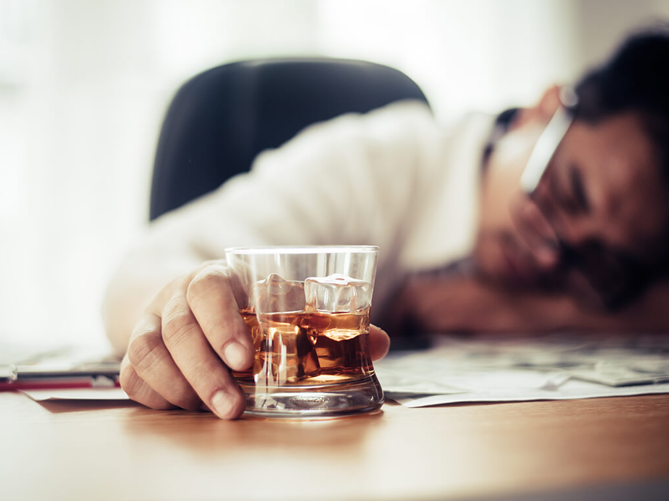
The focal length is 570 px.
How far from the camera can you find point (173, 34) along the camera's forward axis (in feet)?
7.29

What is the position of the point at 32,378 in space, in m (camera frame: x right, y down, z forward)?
(-0.27, 0.11, 0.52)

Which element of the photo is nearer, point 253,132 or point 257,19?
point 253,132

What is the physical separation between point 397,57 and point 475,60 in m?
0.37

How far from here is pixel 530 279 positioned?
4.41 feet

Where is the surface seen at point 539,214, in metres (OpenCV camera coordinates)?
(0.46, -0.08, 1.27)

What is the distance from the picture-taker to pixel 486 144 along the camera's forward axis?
149 centimetres

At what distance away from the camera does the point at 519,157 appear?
1386 millimetres

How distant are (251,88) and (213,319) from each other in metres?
0.96

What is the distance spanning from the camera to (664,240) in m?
1.20

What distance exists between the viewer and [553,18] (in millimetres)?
2561

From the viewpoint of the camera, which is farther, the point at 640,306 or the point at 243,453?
the point at 640,306

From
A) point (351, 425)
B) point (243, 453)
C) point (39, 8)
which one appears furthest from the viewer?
point (39, 8)

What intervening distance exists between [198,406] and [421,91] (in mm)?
1195

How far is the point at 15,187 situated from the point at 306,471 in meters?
2.28

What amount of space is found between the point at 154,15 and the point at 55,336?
127 cm

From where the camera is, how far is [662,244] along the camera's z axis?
1.20m

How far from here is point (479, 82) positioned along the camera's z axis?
2.53m

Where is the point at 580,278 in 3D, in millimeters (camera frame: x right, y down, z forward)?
(556, 63, 1284)

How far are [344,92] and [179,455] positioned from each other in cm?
115

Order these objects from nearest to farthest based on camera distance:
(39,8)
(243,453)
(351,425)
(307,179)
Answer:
(243,453) < (351,425) < (307,179) < (39,8)

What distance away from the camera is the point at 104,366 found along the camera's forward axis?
553mm

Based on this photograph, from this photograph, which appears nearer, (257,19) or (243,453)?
(243,453)
